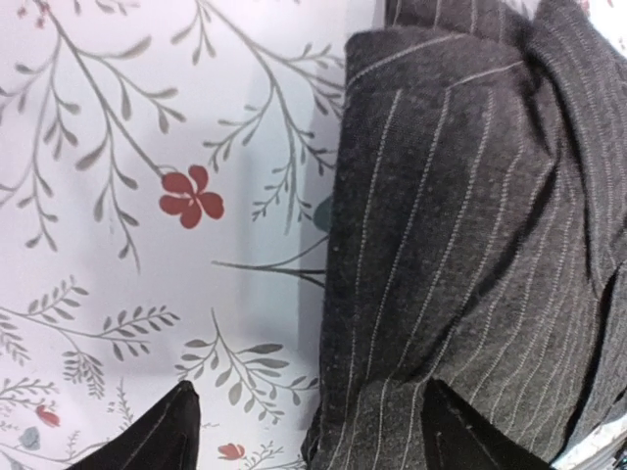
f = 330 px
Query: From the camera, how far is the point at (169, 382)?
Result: About 10.3 cm
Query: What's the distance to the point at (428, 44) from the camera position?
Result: About 6.7 cm
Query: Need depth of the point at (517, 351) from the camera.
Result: About 9.3 cm
